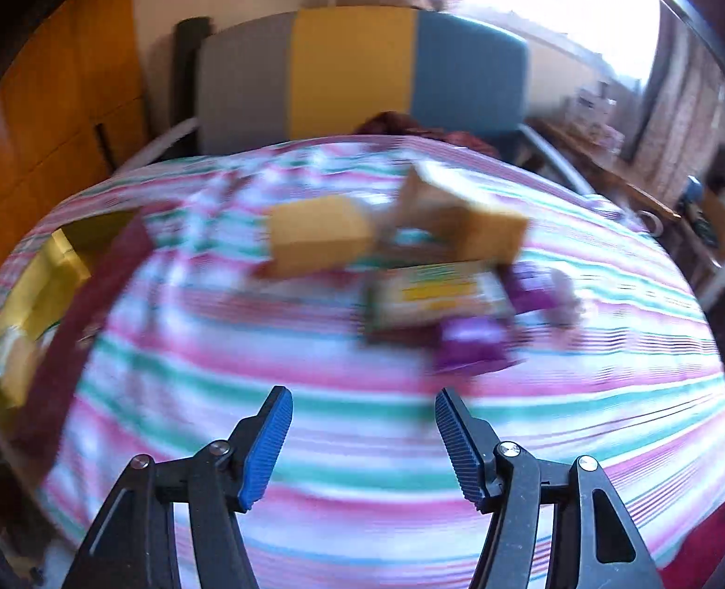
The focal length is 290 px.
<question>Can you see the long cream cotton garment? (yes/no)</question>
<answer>No.</answer>
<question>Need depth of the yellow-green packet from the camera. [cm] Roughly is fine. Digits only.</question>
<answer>20</answer>
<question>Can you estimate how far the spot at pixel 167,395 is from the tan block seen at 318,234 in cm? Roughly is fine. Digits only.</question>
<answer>16</answer>
